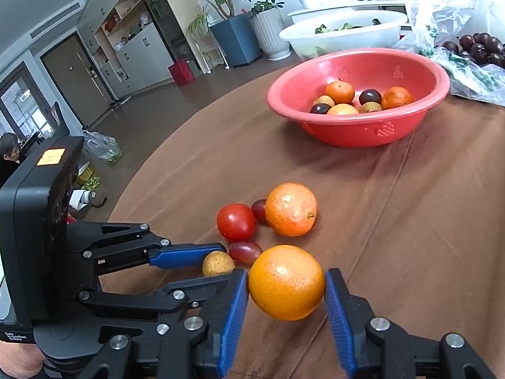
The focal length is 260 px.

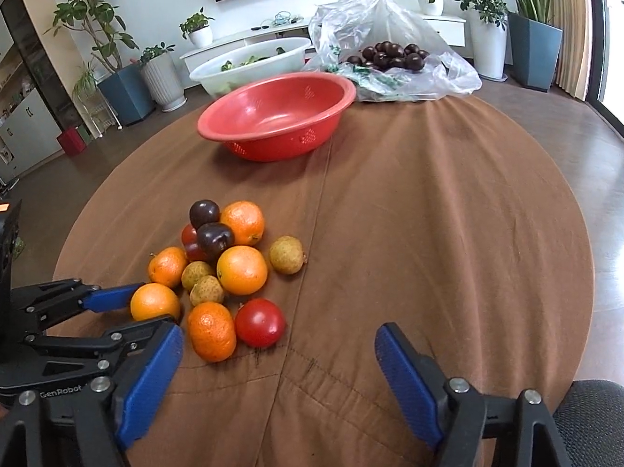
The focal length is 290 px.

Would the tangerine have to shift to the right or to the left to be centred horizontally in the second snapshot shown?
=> Right.
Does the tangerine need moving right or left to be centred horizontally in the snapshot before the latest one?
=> Left.
